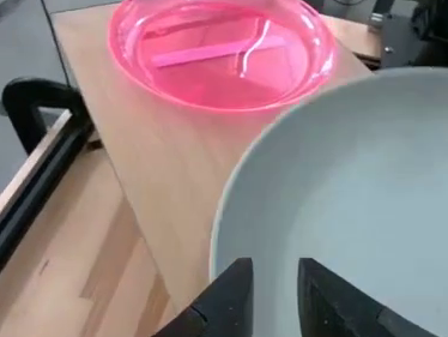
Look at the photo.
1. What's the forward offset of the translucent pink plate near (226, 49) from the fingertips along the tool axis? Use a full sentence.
For the fingertips to be even with the translucent pink plate, the arm must advance 201 millimetres.
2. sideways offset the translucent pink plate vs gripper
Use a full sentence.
The sideways correction needed to align the end effector with the translucent pink plate is 23 millimetres left.
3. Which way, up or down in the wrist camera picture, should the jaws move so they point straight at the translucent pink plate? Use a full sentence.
In the wrist camera frame, the gripper points at the translucent pink plate by going up.
